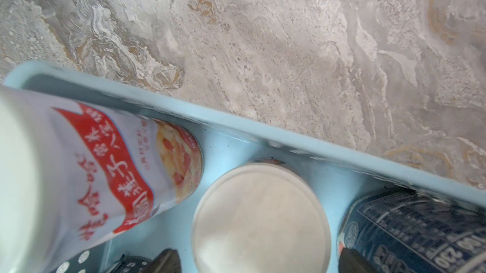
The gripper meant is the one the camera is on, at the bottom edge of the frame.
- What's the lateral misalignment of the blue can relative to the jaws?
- It comes to 7.6 centimeters right.
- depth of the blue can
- Depth: 7.4 centimeters.
